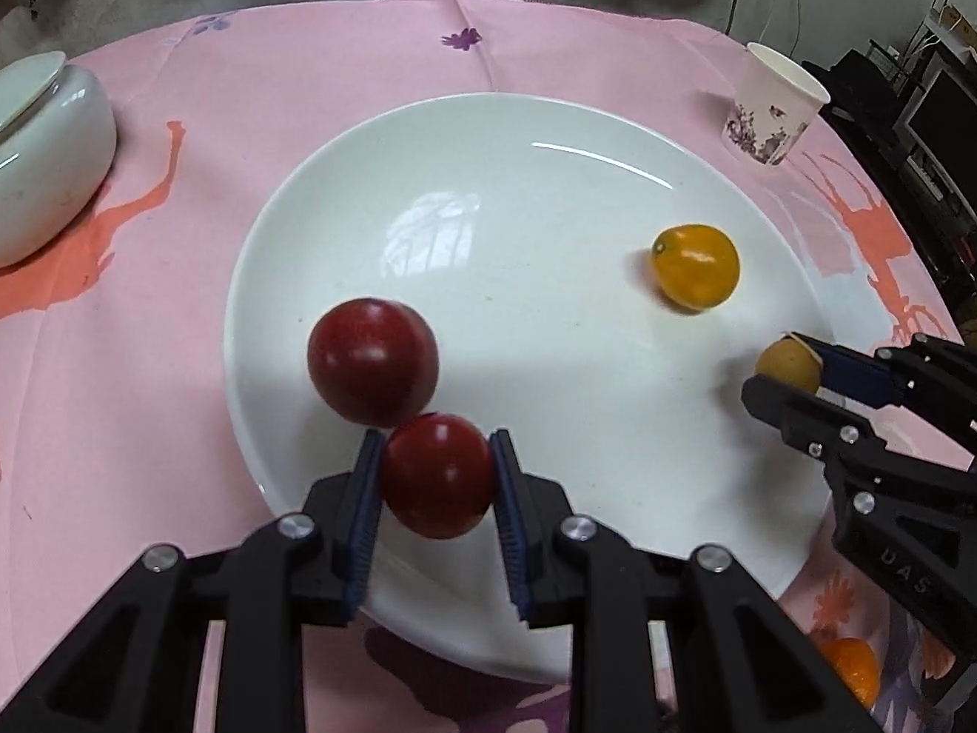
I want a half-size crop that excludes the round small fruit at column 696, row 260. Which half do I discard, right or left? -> right
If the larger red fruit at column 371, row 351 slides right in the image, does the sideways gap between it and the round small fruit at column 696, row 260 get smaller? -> yes
